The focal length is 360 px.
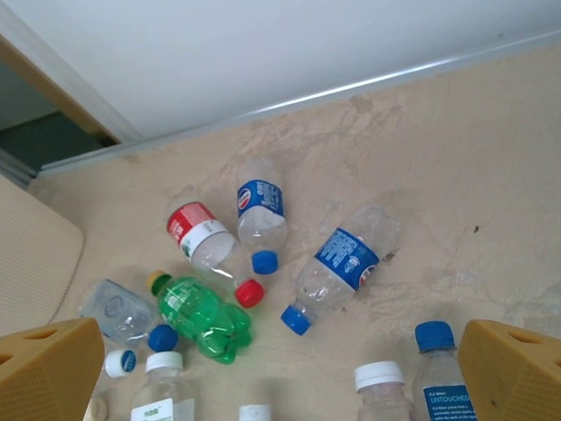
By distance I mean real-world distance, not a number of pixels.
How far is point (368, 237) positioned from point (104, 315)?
33.8 cm

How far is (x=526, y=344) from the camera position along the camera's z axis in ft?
0.251

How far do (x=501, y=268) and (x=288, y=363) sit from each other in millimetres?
234

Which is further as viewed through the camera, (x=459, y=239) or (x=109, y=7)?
(x=109, y=7)

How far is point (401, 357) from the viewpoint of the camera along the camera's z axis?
0.340 m

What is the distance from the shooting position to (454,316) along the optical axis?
1.115 feet

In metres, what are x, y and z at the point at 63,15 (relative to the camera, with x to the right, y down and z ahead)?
(-0.363, -0.326, 0.585)

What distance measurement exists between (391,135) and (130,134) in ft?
2.013

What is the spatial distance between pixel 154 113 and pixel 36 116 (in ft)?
10.106

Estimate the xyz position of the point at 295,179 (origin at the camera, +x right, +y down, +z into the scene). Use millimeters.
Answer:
(21, -44, 506)

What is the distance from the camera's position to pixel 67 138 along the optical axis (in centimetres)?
272.2

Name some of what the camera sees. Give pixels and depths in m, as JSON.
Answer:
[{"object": "red-label bottle", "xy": [208, 241], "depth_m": 0.430}]

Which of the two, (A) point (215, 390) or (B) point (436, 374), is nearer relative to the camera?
(B) point (436, 374)

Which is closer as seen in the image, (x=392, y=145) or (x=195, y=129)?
(x=392, y=145)

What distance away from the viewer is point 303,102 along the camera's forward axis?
589 millimetres

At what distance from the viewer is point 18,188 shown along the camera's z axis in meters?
0.522

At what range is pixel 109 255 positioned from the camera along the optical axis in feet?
1.912

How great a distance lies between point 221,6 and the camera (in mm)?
547
